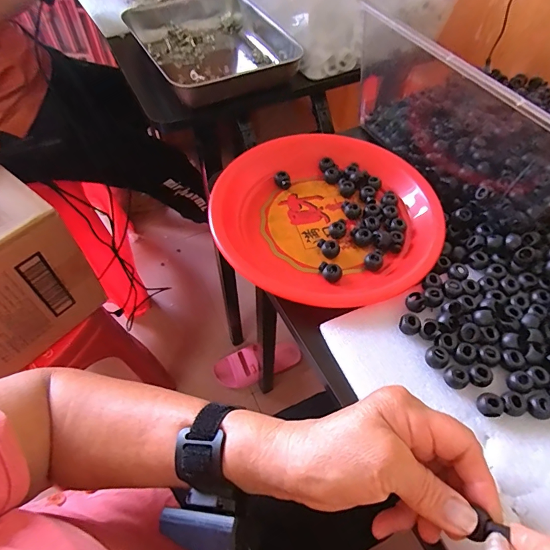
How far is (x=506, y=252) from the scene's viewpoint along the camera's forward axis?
37.3 cm

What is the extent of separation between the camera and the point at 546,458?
0.931ft

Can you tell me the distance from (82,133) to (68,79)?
0.369ft

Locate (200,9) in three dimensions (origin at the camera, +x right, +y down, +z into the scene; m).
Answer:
(-0.125, -0.442, 0.660)

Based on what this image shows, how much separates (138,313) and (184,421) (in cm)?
94.5

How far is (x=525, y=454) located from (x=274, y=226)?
286mm

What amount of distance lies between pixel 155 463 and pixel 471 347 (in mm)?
258

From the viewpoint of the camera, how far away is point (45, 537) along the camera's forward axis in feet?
0.76

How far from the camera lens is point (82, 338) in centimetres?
70.5

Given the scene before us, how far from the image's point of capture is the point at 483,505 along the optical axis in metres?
0.23

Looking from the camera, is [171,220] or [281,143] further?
[171,220]

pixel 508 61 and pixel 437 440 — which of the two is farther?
pixel 508 61

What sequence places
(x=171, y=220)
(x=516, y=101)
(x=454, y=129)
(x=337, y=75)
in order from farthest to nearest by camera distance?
(x=171, y=220), (x=337, y=75), (x=454, y=129), (x=516, y=101)

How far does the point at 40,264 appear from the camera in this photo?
1.830ft

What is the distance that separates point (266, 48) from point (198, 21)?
144 mm

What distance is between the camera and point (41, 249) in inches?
21.42

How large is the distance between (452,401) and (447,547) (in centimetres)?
10.1

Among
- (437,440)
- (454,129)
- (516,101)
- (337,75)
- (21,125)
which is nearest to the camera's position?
(437,440)

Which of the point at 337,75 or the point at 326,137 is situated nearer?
the point at 326,137

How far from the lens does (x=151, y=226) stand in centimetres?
139.1

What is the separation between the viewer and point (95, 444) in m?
0.29

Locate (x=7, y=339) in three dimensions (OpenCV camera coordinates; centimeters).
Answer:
(-38.7, 9.3, 57.3)

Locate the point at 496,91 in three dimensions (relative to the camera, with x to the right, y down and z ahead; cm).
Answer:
(17.5, -14.5, 31.3)
